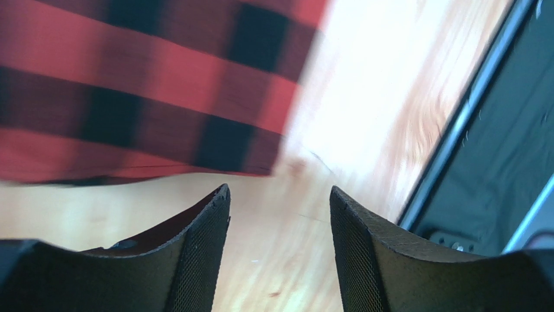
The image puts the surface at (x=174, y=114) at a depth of 196 millimetres.
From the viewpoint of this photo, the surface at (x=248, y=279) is 258 millimetres away.
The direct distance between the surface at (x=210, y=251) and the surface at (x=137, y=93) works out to 131 millimetres.
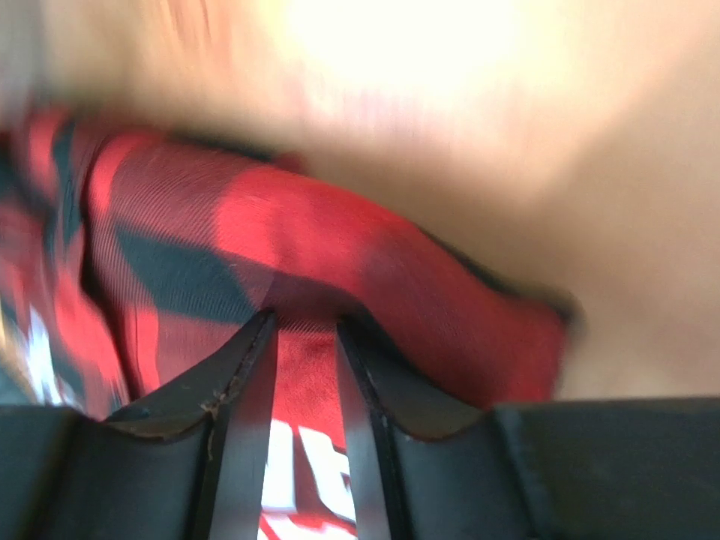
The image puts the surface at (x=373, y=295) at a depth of 115 millimetres.
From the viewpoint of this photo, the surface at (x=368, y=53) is 115 millimetres away.
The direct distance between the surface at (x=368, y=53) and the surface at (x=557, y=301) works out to 74 millimetres.
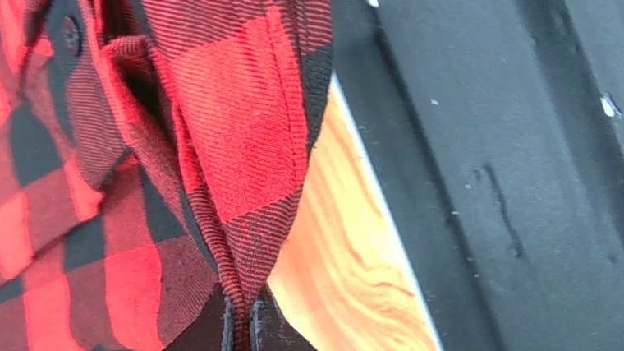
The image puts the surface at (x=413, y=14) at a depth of 221 millimetres.
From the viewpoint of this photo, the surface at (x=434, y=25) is 220 millimetres away.
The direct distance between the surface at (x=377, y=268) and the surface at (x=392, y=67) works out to 84 millimetres.
